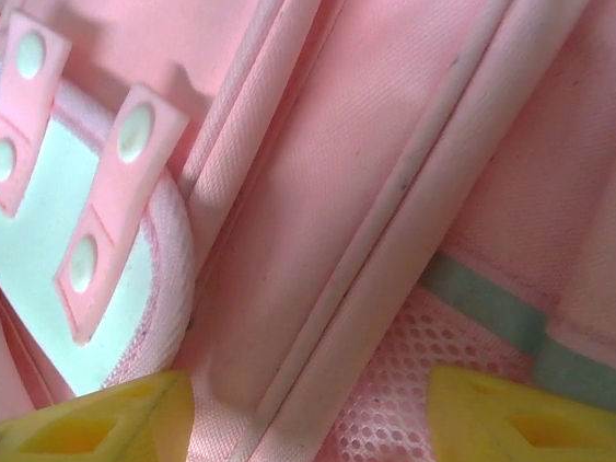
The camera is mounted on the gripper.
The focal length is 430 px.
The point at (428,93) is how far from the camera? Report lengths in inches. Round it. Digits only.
3
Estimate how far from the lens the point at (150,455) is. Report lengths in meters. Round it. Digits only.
0.07
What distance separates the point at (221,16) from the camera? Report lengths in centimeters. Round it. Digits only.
10
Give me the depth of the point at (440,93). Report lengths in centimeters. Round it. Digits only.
8
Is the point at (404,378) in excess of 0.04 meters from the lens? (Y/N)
Y
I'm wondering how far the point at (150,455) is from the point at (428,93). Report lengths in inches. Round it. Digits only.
3
